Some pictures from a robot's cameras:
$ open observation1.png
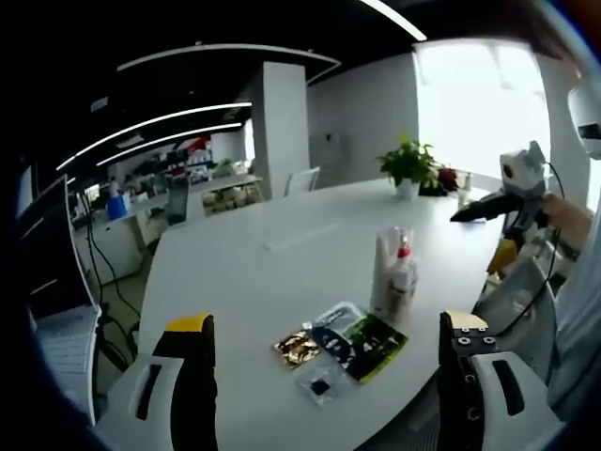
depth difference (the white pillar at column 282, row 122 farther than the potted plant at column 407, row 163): 1513 millimetres.
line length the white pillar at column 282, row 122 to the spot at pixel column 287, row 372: 2925 millimetres.
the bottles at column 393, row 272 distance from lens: 297 millimetres.
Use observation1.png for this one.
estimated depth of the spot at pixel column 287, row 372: 250 millimetres.
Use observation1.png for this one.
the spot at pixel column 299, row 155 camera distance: 2886 millimetres.
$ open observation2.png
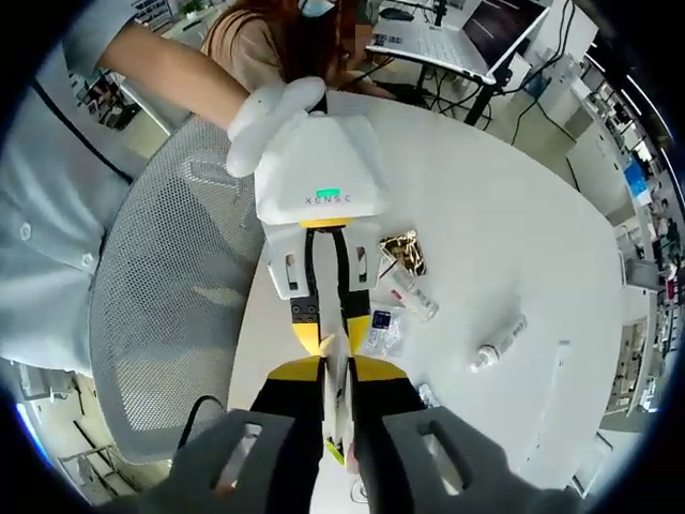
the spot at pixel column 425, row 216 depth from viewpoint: 313 millimetres.
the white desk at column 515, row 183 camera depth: 344 millimetres.
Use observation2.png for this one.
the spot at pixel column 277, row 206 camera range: 88 millimetres.
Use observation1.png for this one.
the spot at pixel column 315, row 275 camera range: 488 millimetres.
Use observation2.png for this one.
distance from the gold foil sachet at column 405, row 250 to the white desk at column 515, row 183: 314 millimetres.
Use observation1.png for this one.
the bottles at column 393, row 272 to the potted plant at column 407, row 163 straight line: 915 millimetres.
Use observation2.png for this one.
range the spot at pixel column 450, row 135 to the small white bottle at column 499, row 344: 386 millimetres.
